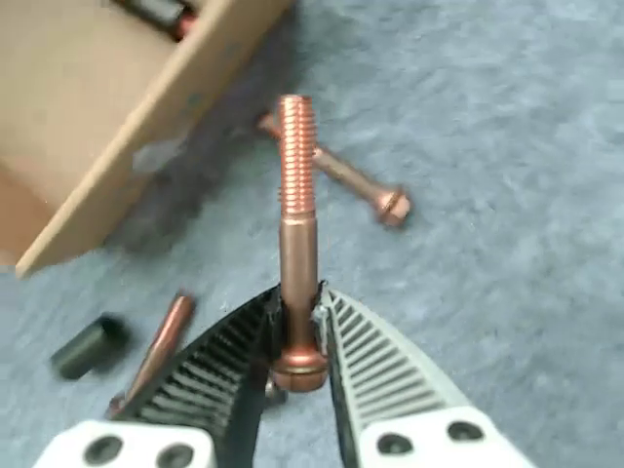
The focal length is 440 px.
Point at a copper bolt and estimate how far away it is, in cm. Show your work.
Pixel: (299, 370)
Endpoints: (300, 96), (300, 391)
Apparent size = 391 - 96 = 295 px
True size: about 8.0 cm
Distance = focal length * true size / apparent size = 440 * 8.0 / 295 = 11.9 cm
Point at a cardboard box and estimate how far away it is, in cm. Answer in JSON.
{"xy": [98, 90], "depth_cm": 20.0}
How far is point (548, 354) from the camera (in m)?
0.20
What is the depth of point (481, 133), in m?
0.19
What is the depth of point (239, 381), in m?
0.09
